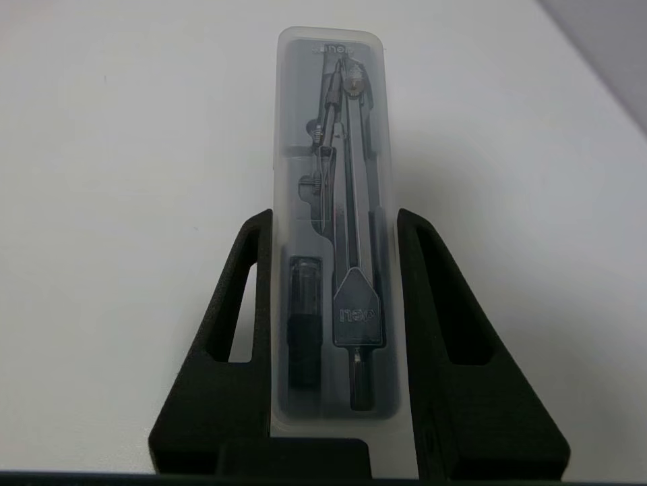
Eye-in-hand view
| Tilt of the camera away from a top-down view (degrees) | 26 deg |
